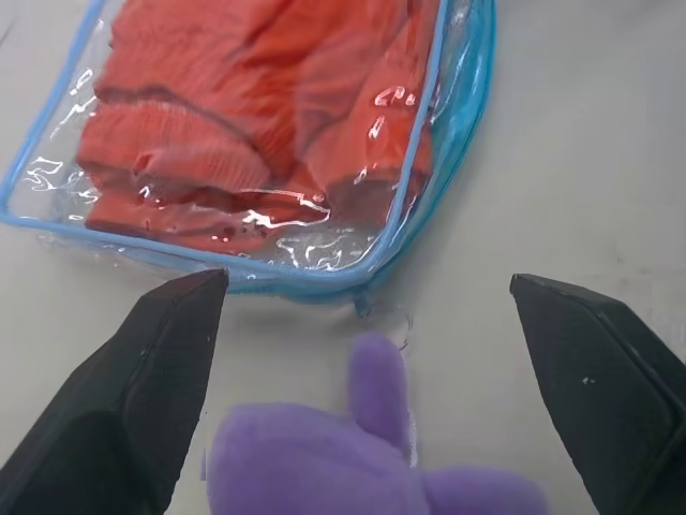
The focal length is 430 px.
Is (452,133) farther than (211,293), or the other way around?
(452,133)

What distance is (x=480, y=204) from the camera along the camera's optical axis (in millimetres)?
176

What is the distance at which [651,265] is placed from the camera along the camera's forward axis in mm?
156

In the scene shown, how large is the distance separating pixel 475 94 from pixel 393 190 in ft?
0.209

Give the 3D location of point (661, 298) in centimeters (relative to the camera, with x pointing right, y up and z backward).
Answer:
(11.7, -1.5, -15.2)

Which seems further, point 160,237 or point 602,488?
point 160,237

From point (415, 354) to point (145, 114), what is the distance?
0.168m

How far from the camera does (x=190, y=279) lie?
0.292 ft

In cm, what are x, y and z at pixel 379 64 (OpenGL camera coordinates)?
(1.7, 8.4, -18.0)

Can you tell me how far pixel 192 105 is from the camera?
0.645 feet

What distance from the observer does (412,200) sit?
16.9cm

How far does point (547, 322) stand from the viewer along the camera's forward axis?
0.086 meters

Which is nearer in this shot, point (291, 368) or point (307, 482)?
point (307, 482)

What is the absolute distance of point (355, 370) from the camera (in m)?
0.164

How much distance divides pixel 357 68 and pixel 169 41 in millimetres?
103

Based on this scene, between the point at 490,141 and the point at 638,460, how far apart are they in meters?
0.146

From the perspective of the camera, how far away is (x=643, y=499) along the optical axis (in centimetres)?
6.1

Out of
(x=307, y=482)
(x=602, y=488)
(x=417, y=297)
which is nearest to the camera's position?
(x=602, y=488)

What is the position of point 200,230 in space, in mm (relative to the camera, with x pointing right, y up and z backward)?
(-62, 13, -187)

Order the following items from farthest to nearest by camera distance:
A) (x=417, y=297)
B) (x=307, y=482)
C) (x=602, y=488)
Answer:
(x=417, y=297), (x=307, y=482), (x=602, y=488)

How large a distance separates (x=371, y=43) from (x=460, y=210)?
0.083 metres

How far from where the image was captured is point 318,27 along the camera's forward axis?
0.192 m

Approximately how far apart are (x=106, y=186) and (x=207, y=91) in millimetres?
69
